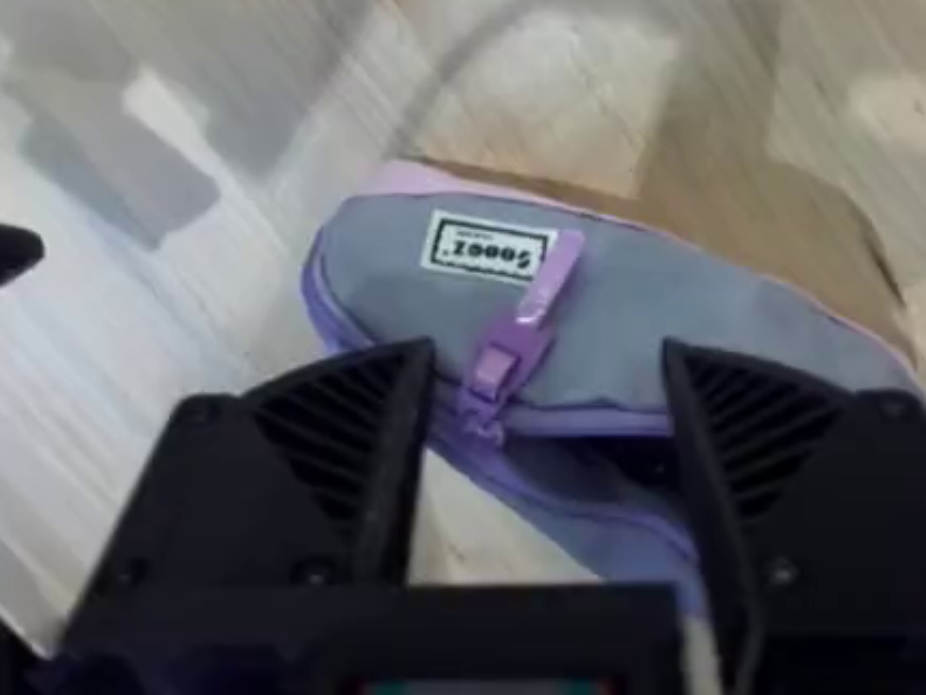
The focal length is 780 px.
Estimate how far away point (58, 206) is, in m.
0.315
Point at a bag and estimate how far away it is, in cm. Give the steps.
Location: (545, 288)
Edge pixels: (508, 505), (669, 236)
Apparent size = sqrt((669 - 508)**2 + (505 - 236)**2) = 313 px
Real size ~ 9.5 cm
Distance = focal length * real size / apparent size = 780 * 9.5 / 313 = 23.7 cm
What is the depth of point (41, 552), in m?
0.383
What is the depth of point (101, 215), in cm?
31.3
